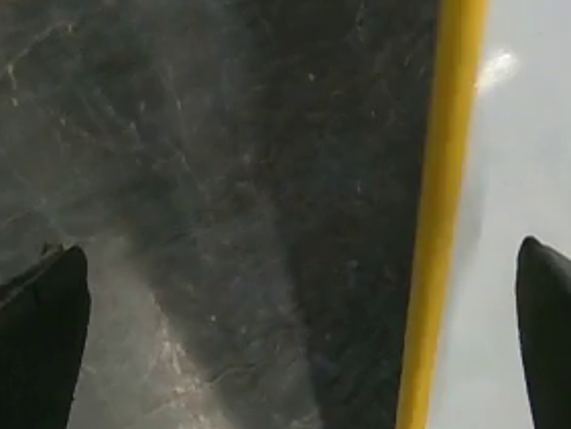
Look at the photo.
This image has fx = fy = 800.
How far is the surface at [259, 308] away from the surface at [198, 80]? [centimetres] 8.0 centimeters
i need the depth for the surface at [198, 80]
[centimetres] 26.6 centimeters
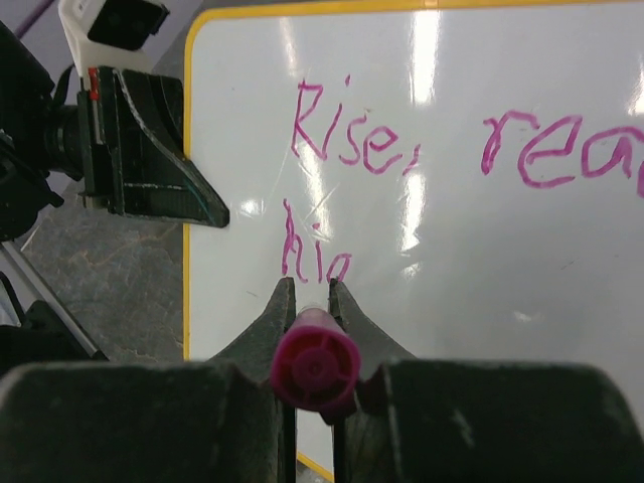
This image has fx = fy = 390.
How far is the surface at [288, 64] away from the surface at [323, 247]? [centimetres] 10.3 centimeters
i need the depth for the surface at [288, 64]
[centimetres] 21.6 centimeters
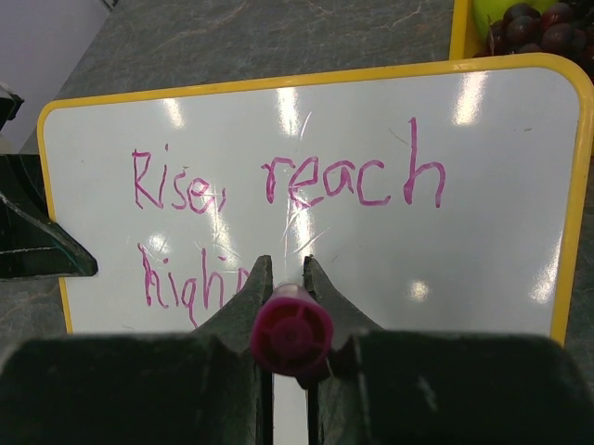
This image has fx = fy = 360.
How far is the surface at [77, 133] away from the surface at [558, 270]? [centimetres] 31.1 centimeters
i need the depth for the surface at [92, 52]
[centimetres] 68.2 centimeters
